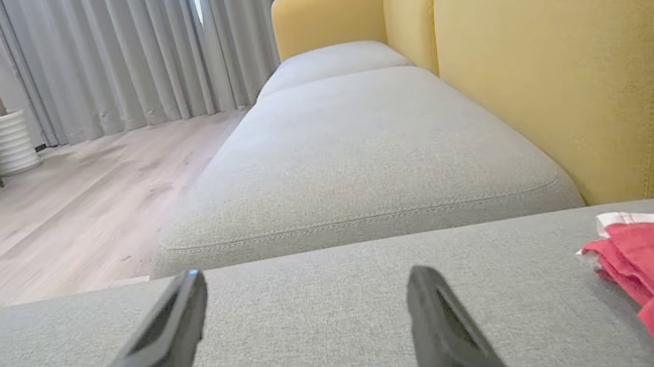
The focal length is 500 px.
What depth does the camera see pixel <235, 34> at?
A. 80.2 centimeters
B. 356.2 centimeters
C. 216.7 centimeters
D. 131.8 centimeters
B
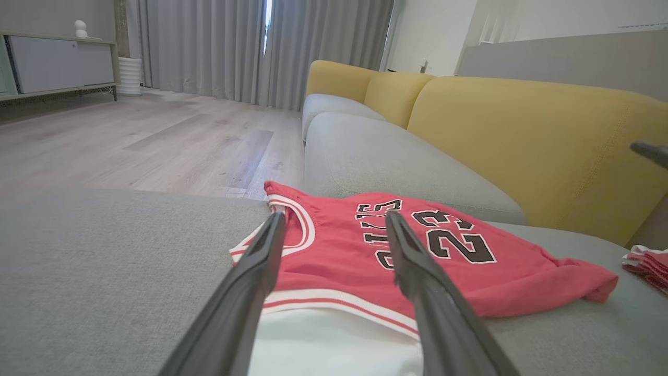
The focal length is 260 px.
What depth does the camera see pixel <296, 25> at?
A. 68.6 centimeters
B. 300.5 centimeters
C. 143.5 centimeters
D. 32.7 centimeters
B
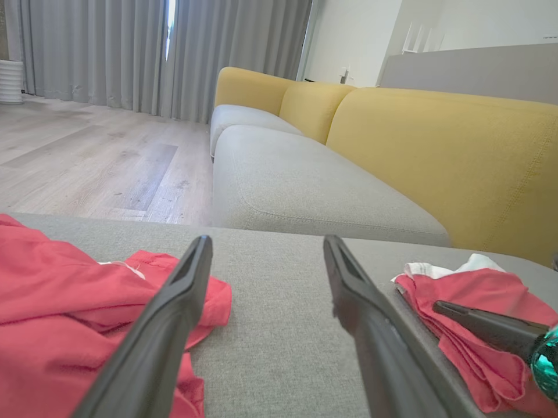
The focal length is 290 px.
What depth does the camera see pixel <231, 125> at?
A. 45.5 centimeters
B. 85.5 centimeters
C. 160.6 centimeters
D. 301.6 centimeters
C
